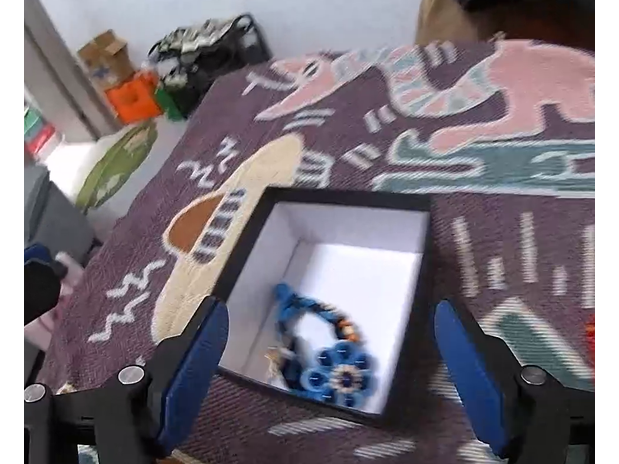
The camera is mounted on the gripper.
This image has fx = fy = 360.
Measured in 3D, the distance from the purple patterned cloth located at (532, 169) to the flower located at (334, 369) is 8 inches.
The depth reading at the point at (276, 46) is 69 inches.
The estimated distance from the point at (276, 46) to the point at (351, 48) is 16 inches.
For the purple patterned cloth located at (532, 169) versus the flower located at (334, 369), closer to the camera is the flower.
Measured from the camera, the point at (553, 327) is 7 inches away.
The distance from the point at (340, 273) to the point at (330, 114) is 7 inches.
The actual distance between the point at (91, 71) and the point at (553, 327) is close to 110 inches.
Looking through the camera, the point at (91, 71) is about 81 inches away.
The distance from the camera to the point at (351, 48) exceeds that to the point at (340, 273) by 55 inches.
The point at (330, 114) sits 14 inches from the camera.
